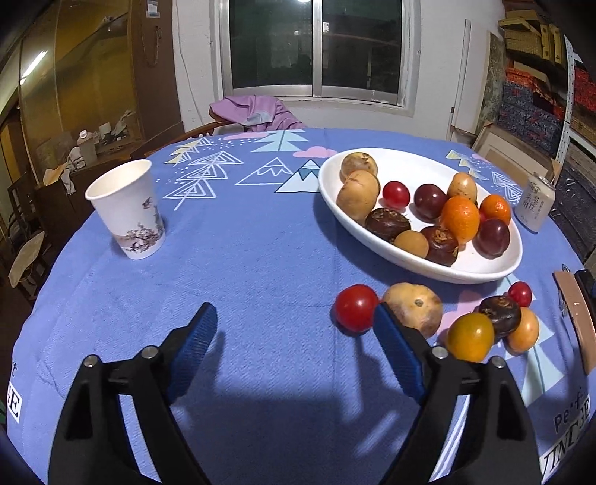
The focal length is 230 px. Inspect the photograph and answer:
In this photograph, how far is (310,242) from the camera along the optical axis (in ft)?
0.692

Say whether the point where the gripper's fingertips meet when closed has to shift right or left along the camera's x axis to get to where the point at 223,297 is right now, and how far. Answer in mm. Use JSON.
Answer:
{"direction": "left", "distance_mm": 54}

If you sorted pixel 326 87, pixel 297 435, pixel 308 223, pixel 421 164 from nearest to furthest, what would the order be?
pixel 297 435 < pixel 308 223 < pixel 421 164 < pixel 326 87

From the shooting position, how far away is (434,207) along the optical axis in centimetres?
20.7

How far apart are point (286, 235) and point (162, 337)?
14.2 cm

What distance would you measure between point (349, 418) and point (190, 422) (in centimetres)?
9.4

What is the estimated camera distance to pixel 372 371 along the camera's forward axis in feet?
0.404

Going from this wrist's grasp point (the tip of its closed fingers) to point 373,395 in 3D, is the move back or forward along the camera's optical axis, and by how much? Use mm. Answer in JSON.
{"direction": "back", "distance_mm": 19}

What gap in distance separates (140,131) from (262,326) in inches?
42.72

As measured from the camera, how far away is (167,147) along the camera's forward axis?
1.445 ft

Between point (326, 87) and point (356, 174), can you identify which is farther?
point (326, 87)

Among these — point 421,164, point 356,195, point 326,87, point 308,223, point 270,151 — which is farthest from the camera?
point 326,87

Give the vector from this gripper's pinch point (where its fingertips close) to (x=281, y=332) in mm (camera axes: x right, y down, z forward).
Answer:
(-8, 24, 16)

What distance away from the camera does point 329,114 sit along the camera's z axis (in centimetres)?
114.8

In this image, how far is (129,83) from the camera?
1.968 feet

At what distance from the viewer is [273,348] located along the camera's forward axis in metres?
0.138

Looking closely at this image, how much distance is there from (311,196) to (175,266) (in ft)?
0.560

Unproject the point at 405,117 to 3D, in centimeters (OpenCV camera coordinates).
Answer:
(66.8, -77.1, 110.6)

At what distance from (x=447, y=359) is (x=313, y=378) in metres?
0.084

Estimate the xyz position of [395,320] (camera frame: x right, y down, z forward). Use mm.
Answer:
(46, 34, 94)

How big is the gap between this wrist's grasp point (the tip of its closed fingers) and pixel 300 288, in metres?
0.043

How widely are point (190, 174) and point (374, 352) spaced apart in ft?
1.155

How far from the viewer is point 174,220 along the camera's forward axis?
24.2 cm

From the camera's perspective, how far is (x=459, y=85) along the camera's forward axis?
0.867 metres

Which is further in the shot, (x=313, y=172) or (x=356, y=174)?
(x=313, y=172)

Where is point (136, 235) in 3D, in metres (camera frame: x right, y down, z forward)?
(-0.147, -0.010, 0.177)
